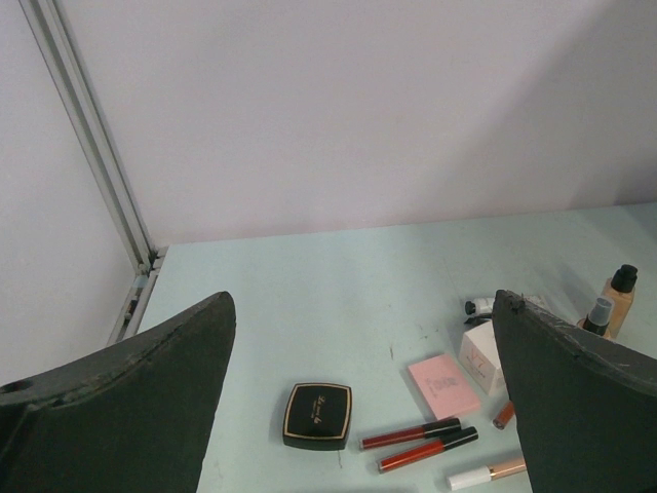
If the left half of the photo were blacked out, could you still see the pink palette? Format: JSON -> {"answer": "yes"}
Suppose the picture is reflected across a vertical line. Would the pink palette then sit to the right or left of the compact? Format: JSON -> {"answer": "left"}
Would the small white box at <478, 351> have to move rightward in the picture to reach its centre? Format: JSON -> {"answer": "no"}
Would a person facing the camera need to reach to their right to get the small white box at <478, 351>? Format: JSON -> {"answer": "no"}
